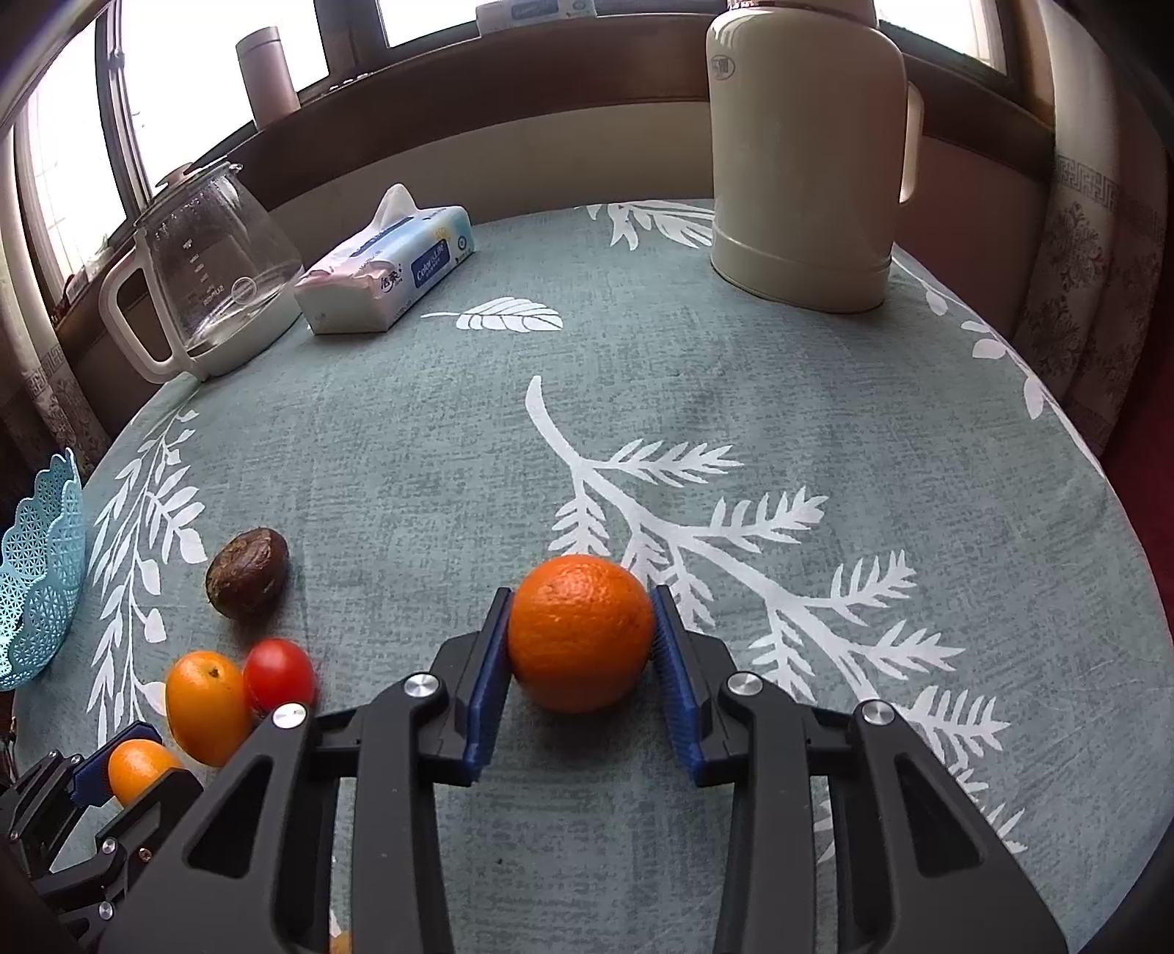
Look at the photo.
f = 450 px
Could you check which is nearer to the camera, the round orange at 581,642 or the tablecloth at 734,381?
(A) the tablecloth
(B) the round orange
B
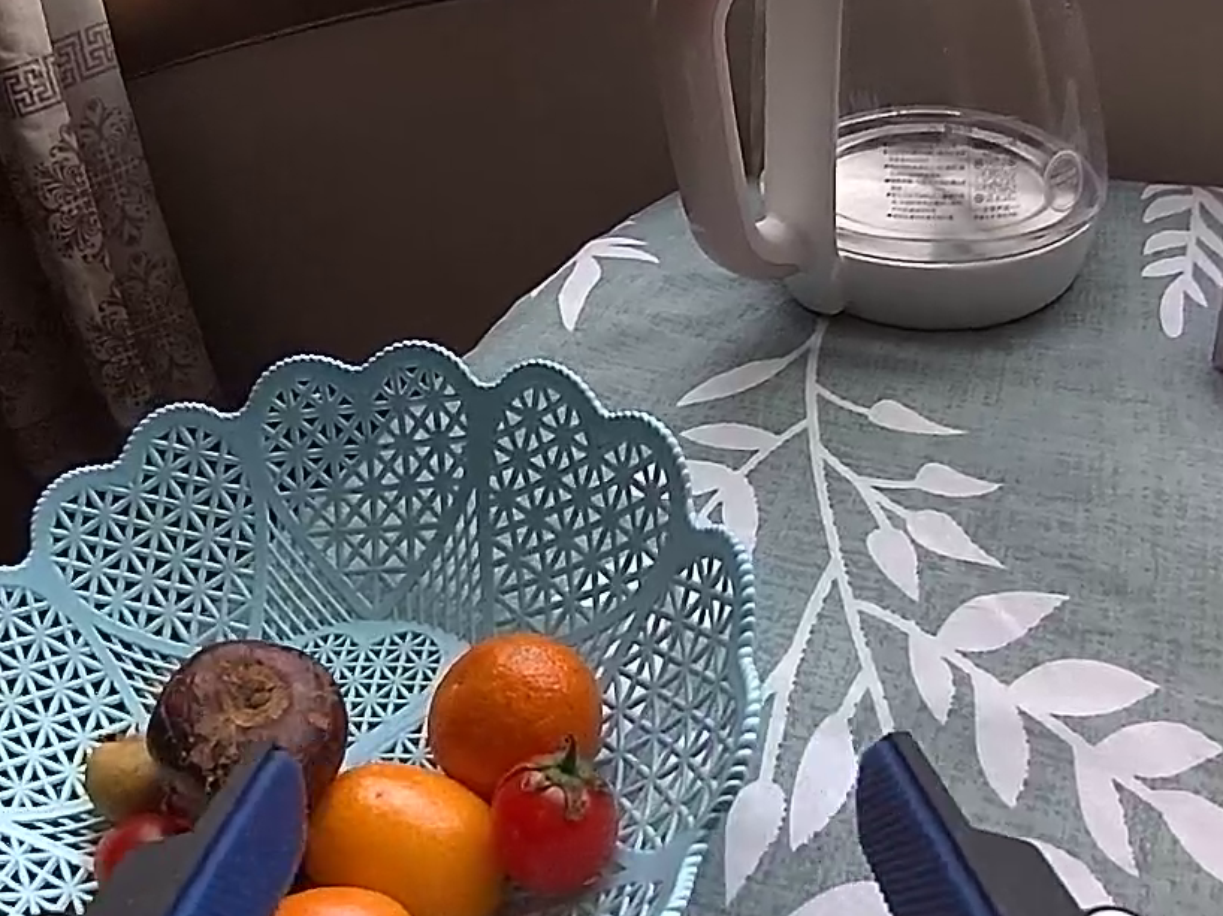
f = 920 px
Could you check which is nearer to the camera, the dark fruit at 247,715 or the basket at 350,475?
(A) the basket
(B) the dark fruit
B
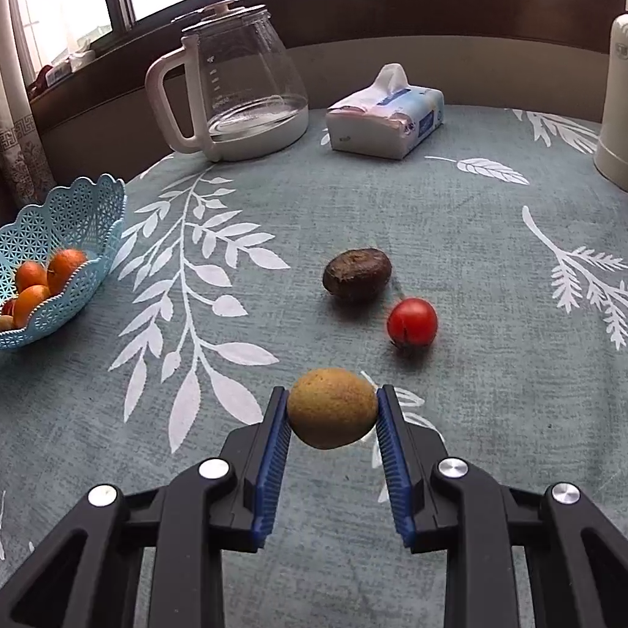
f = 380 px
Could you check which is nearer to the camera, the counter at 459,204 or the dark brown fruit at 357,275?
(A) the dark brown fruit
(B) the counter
A
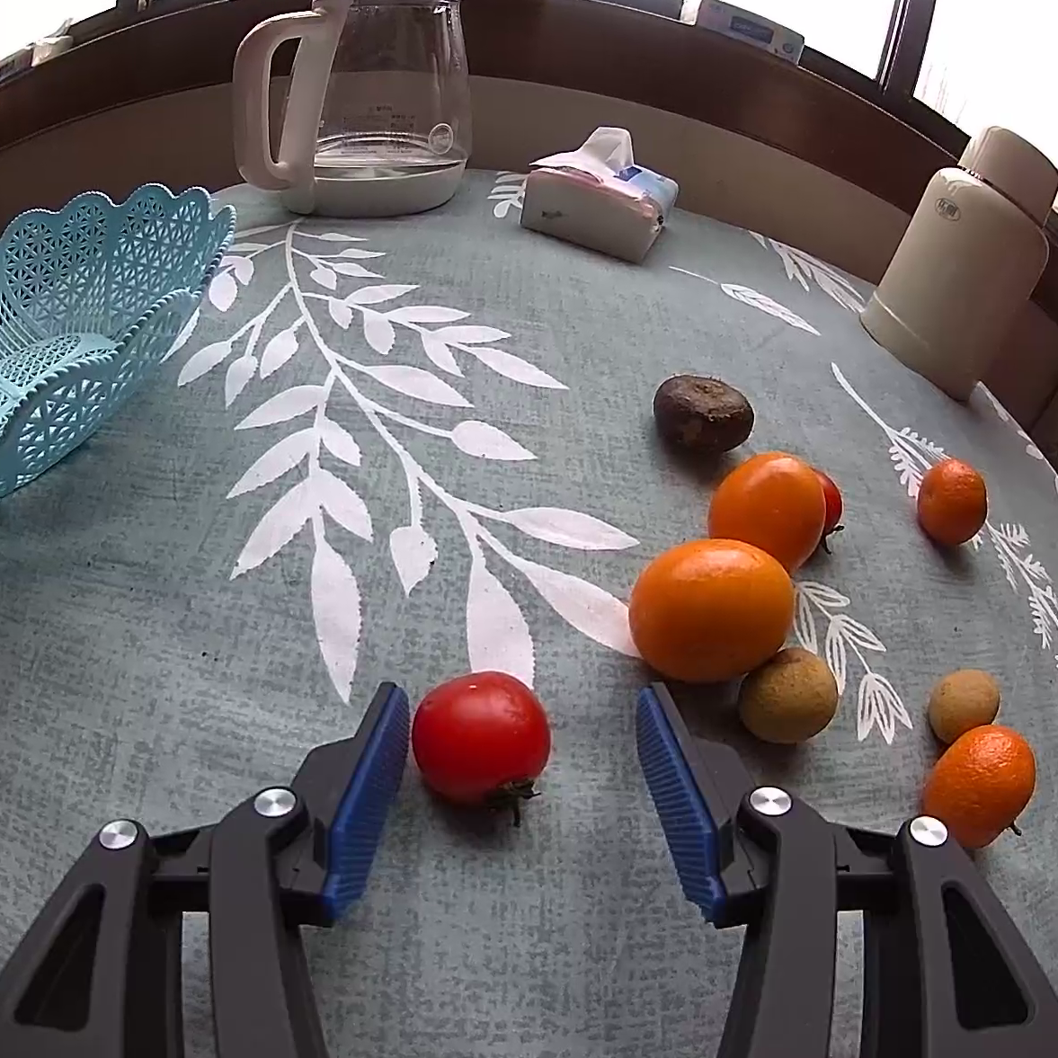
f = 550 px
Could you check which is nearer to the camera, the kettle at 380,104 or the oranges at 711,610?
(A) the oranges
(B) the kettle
A
